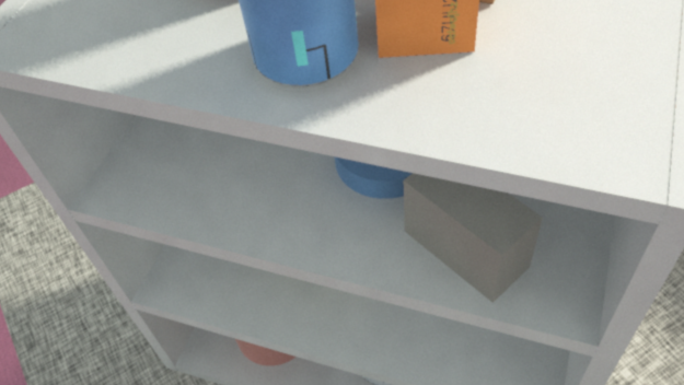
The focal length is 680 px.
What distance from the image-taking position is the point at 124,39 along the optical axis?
0.364 m

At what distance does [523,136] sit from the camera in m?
0.300

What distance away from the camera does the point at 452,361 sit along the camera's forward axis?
515mm

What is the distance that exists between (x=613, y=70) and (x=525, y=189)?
79 mm

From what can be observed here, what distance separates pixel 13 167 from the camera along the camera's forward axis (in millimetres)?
2055

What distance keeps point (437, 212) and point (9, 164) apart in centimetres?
199.0

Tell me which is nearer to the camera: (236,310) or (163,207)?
(163,207)

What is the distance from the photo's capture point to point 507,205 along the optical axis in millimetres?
375

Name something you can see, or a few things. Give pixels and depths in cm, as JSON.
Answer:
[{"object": "block", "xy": [472, 231], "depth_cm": 36.6}]

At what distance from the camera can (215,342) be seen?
68.6cm

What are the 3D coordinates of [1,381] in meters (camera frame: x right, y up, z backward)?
(-0.813, -0.451, -1.634)

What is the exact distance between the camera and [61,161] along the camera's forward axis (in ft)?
1.476

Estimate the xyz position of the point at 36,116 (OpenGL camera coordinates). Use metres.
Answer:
(-0.187, 0.047, -0.419)

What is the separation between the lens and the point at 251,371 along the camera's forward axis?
2.180 feet

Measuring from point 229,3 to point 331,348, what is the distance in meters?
0.278

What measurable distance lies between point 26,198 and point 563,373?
0.658 metres
